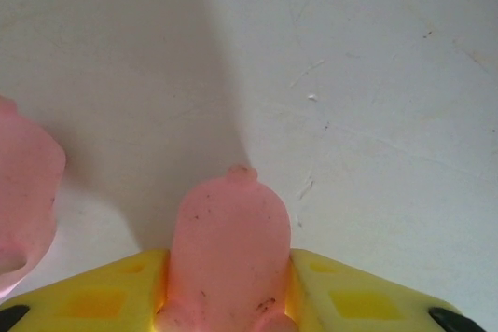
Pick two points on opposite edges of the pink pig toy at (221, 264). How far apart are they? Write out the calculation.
Physical size ~ 2.8 cm
Opposite edges: (169, 268), (288, 260)
Apparent size = sqrt((288 - 169)**2 + (268 - 260)**2) = 119 px
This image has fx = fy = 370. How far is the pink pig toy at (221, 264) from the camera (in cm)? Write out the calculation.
Distance = focal length * physical size / apparent size = 370 * 2.8 / 119 = 8.7 cm
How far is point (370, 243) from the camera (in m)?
0.105
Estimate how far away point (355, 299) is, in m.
0.071
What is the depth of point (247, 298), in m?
0.080
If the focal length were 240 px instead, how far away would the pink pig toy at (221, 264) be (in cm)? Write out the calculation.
Distance = focal length * physical size / apparent size = 240 * 2.8 / 119 = 5.6 cm
